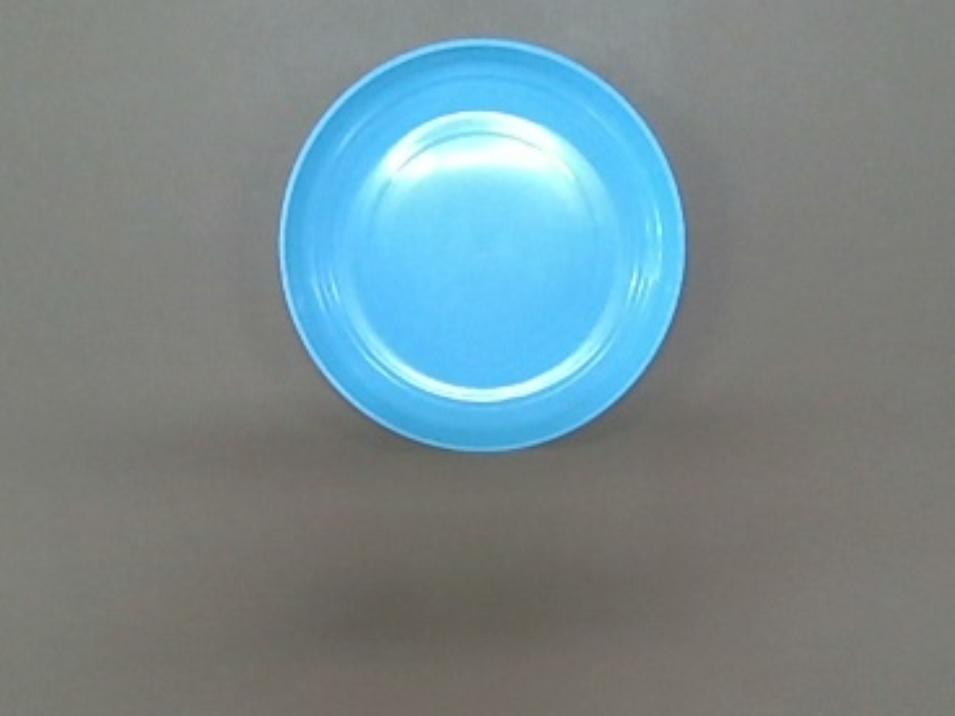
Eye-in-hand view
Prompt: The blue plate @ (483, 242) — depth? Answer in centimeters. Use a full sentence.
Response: Relative to the camera, the blue plate @ (483, 242) sits at a depth of 51 centimeters.

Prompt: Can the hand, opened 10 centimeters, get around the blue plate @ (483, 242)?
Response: nope

